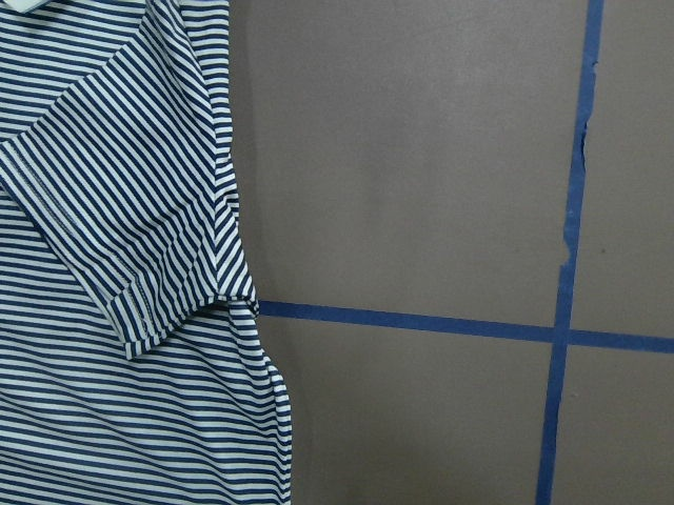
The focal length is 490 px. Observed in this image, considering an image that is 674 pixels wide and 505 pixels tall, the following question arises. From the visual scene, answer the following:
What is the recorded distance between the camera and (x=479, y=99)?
1.030 feet

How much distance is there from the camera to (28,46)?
1.025 feet

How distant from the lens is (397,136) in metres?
0.315

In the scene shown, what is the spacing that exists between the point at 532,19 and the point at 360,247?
18.4 cm

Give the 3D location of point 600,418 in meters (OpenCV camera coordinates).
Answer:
(0.170, 0.108, 0.315)

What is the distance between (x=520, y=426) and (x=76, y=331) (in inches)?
11.61

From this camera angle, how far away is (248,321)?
29.9cm

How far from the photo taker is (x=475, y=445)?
1.037 feet

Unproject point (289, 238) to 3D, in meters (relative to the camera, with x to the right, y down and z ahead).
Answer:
(-0.032, -0.008, 0.318)

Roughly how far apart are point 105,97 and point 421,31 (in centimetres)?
20.6

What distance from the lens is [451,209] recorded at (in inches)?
12.40

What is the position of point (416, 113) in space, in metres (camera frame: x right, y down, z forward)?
(0.051, -0.089, 0.315)

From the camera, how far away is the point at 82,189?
12.36 inches

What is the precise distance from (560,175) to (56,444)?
0.371m

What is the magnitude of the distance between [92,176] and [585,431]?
35.9 centimetres

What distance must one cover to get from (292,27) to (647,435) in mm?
350

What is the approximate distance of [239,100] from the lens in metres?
0.317

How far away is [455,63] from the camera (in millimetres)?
314
